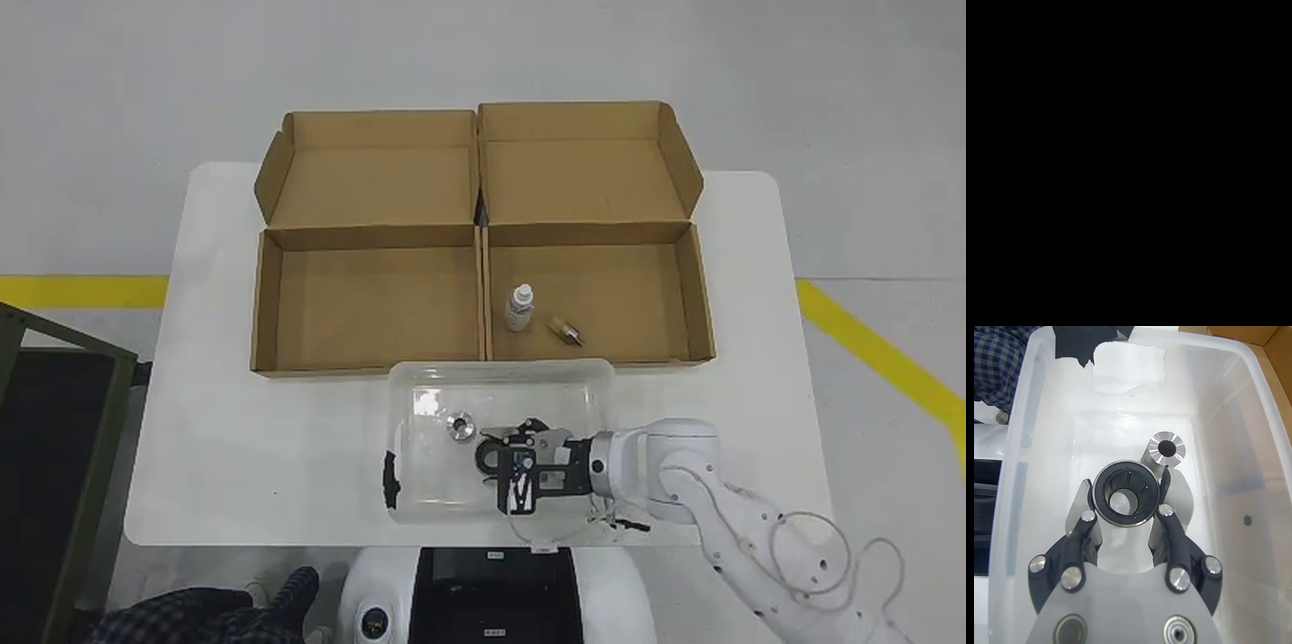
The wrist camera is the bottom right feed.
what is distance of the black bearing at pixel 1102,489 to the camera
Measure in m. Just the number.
0.108

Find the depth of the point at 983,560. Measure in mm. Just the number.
384

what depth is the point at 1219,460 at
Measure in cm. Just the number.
16.4

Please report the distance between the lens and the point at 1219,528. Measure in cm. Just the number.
16.9

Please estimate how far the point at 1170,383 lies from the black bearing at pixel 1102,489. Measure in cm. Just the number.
14.3

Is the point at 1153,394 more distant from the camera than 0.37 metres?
No

